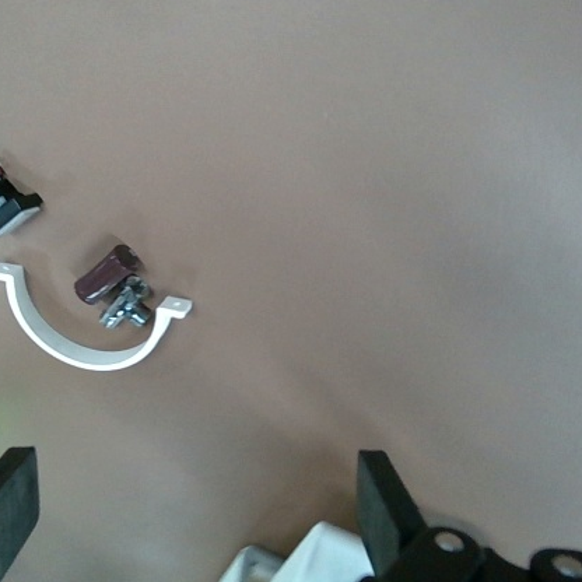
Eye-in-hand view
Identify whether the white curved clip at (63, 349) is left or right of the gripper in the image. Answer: left
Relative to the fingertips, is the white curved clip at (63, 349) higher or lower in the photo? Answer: higher
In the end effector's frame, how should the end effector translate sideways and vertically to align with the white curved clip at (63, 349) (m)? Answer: left 0.161 m and down 0.048 m
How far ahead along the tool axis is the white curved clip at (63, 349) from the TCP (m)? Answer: around 0.386 m
